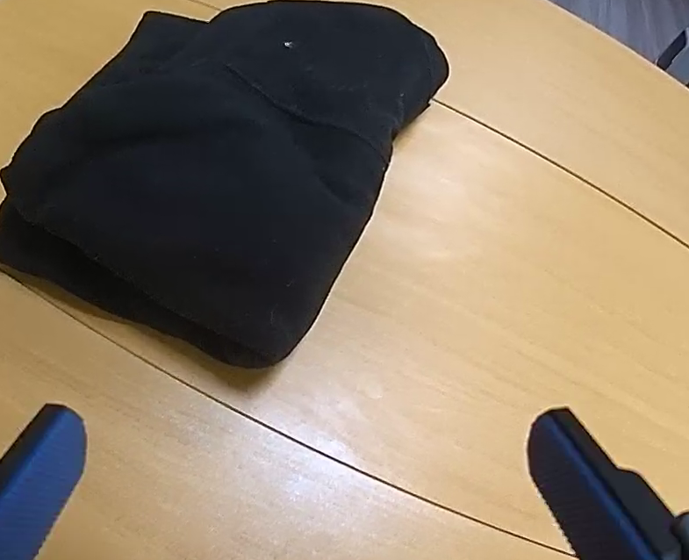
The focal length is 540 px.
farther from viewpoint pixel x=360, y=448 vs pixel x=124, y=211: pixel x=360, y=448
measured depth of pixel x=388, y=331: 18.9 inches
straight-line distance pixel x=388, y=331 to pixel x=653, y=280: 14.3 inches
distance from camera to pixel x=653, y=280: 23.1 inches
pixel x=360, y=448–pixel x=635, y=168 distance: 22.0 inches
pixel x=666, y=172 depth estimate: 27.4 inches
